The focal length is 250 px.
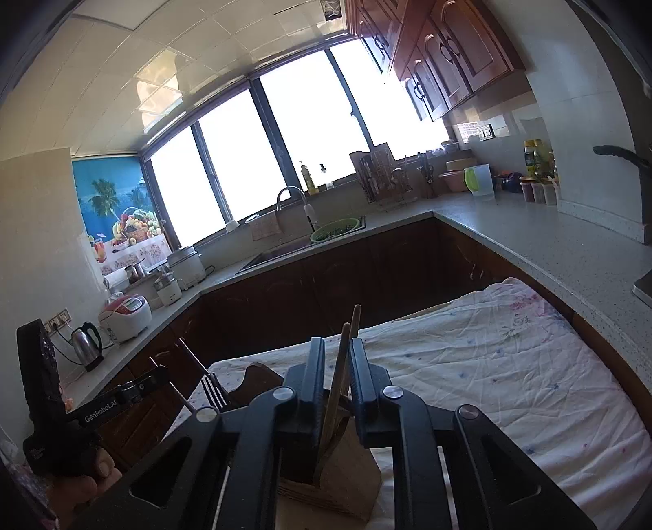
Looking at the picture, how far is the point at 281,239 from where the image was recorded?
1829 mm

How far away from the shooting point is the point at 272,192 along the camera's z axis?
1.93 m

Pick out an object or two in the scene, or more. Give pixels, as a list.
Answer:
- fork (214, 391)

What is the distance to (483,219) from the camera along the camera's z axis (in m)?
0.73

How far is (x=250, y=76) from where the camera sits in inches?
59.41

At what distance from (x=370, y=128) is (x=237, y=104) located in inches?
45.41

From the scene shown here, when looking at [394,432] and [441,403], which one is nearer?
[394,432]

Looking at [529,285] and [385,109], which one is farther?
[385,109]

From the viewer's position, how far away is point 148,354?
946 millimetres

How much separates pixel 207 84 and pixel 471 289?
7.824 ft

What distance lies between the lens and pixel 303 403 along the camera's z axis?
78 mm

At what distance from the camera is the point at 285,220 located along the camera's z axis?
1778 mm

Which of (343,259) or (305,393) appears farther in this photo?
(343,259)

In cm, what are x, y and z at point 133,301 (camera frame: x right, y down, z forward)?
(-105.3, 11.5, 102.5)

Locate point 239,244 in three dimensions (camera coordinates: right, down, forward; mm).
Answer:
(-736, -281, 1909)

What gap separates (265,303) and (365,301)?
573mm

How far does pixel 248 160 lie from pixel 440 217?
1.61m

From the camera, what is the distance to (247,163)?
1856 millimetres
